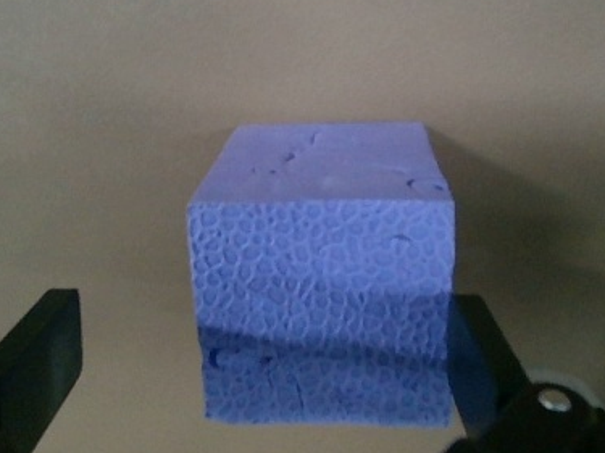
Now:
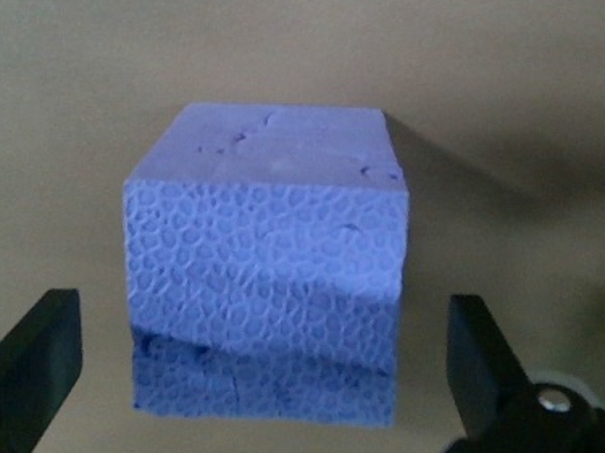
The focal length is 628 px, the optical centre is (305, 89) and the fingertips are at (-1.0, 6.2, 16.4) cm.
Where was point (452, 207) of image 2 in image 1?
[496, 211]
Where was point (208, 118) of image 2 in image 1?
[258, 139]
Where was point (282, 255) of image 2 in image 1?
[337, 267]
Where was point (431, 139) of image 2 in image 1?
[471, 148]
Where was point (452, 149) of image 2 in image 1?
[491, 156]
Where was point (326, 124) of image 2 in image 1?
[370, 140]
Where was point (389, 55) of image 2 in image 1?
[426, 70]
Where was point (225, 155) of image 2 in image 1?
[277, 175]
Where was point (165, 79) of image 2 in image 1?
[214, 105]
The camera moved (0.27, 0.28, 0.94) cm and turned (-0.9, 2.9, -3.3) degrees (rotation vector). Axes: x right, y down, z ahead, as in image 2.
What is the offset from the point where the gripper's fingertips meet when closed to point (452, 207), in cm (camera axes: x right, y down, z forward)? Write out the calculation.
Same point in image 1: (496, 211)
Lens distortion: small
Without the rotation = (496, 211) rotated by (0.9, -2.9, 3.3) degrees = (454, 209)
Parallax in x = 454 - 452 = 2 px, too small to triangulate
Depth ≈ 19.2 cm
Right of the camera = (x - centre x) × depth / focal length = (452 - 305) × 19.2 / 628 = 4.5 cm
Down from the camera = (y - centre y) × depth / focal length = (207 - 89) × 19.2 / 628 = 3.6 cm
From the fingertips = (right, down, depth) - fingertips = (4.5, 3.6, 19.2) - (-1.0, 6.2, 16.4) = (5.5, -2.6, 2.8) cm
Between the fingers? no
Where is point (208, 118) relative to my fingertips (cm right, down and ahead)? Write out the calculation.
Same point in image 1: (258, 139)
Lens distortion: small
Without the rotation = (258, 139) rotated by (0.9, -2.9, 3.3) degrees = (223, 126)
Parallax in x = 223 - 208 = 15 px
Pixels from centre = 223 - 305 = -82 px
Depth = (focal length × move right - pixels from centre × move ahead) / parallax = (628 × 0.27 - (-82) × 0.94) / 15 = (169.56 - (-77.08)) / 15 = 246.64 / 15 = 16.4 cm
Right of the camera = (x - centre x) × depth / focal length = (208 - 305) × 16.4 / 628 = -2.5 cm
Down from the camera = (y - centre y) × depth / focal length = (118 - 89) × 16.4 / 628 = 0.8 cm
From the fingertips = (right, down, depth) - fingertips = (-2.5, 0.8, 16.4) - (-1.0, 6.2, 16.4) = (-1.5, -5.4, 0.0) cm
Between the fingers? no
